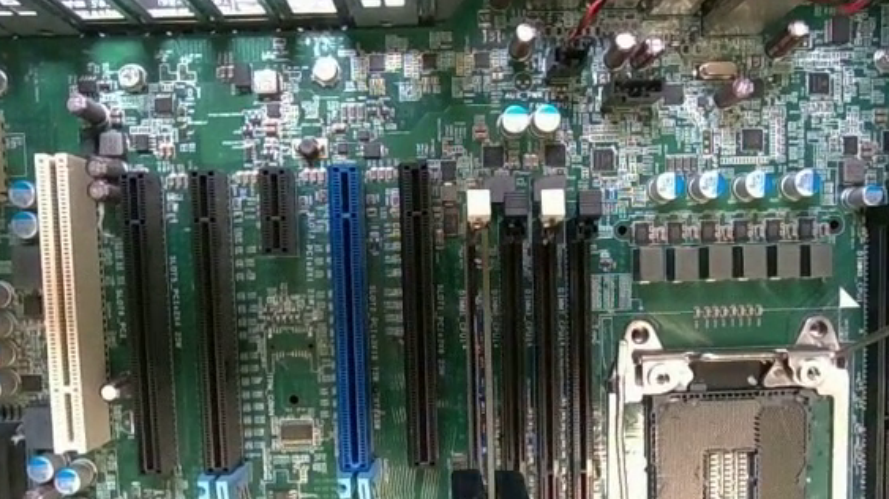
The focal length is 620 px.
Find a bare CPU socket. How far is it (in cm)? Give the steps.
Position in the image: (733, 472)
Endpoints: (610, 447), (849, 452)
Span in the image = √((849 − 610)² + (452 − 447)²) = 239 px
Actual span ≈ 7.7 cm
Distance from the camera = focal length × actual span ÷ span in the image = 620 × 7.7 ÷ 239 = 20.0 cm
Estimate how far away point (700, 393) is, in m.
0.19
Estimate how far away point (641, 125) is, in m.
0.19
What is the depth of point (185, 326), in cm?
19.1
